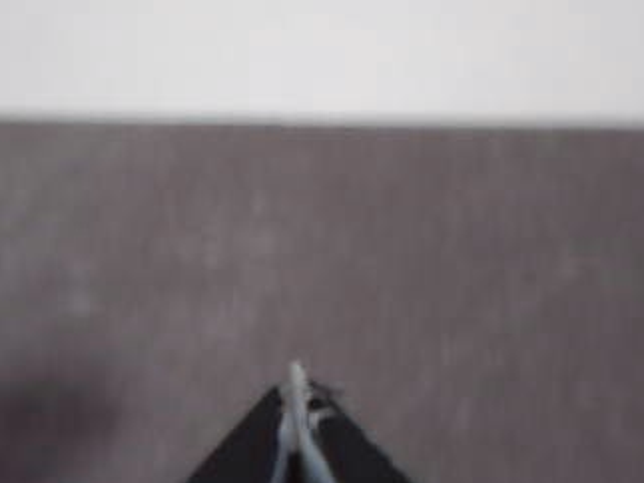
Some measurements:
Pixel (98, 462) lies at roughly 14.8 in from the camera.
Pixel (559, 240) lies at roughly 22.2 in from the camera.
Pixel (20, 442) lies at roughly 15.3 in from the camera.
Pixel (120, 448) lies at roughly 15.1 in from the camera.
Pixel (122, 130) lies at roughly 30.3 in from the camera.
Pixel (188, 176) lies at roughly 26.4 in from the camera.
